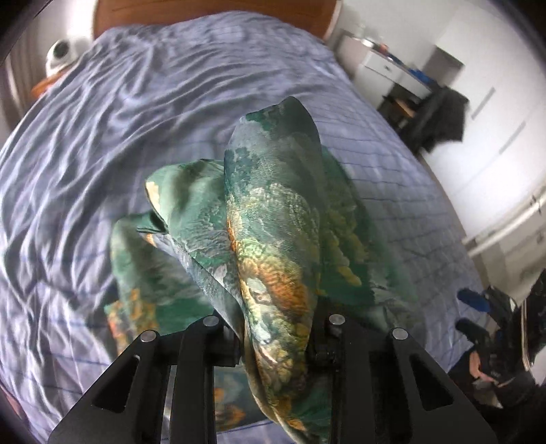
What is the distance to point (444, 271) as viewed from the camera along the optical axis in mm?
346

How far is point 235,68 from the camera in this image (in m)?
0.621

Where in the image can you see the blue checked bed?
[102,119]

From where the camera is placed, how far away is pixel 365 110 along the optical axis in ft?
2.329

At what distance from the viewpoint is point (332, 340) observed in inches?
2.76

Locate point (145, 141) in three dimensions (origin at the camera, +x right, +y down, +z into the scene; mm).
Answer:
(-227, -150, 307)

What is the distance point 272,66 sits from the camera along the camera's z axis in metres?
0.724

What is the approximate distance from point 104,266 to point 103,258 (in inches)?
0.50

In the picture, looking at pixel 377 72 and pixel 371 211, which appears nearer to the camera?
pixel 371 211

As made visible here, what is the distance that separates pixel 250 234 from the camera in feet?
0.261

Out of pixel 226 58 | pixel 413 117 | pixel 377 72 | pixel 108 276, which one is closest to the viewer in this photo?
pixel 108 276

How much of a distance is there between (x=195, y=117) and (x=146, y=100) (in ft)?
0.588

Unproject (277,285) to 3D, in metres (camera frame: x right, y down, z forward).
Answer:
(0.002, 0.021, 0.071)

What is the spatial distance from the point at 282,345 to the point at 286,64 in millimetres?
1092

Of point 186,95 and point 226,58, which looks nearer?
point 186,95

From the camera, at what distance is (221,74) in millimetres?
558

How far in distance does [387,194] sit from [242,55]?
893 millimetres

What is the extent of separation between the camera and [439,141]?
1.582 m
